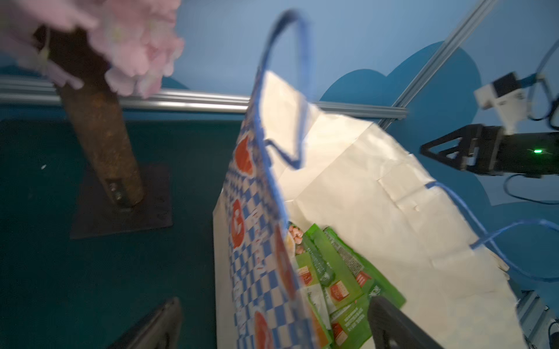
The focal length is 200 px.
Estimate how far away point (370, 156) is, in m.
0.299
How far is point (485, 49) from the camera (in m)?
0.566
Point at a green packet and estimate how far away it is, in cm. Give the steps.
Pixel: (375, 285)
Opposite edges: (354, 277), (369, 262)
Apparent span = √((369 − 354)² + (277 − 262)²) = 21 px
True span ≈ 3.3 cm
Depth = focal length × true span / apparent span = 200 × 3.3 / 21 = 31.4 cm
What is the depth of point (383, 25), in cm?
52.5
